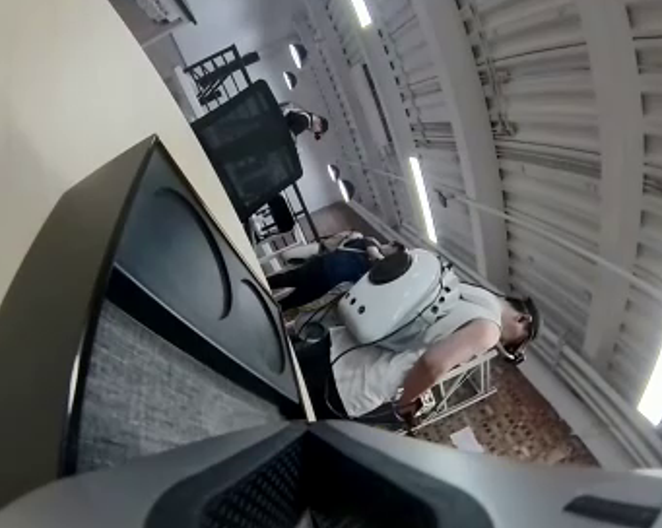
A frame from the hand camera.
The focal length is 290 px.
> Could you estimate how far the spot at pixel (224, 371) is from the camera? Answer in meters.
0.165 m
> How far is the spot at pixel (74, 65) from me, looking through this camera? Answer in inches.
7.1 in
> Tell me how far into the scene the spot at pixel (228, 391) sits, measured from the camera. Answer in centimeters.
16.6 cm
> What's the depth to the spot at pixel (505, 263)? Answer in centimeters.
341.8 cm
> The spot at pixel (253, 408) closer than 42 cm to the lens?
Yes
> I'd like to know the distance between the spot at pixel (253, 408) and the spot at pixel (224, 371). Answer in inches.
1.7 in
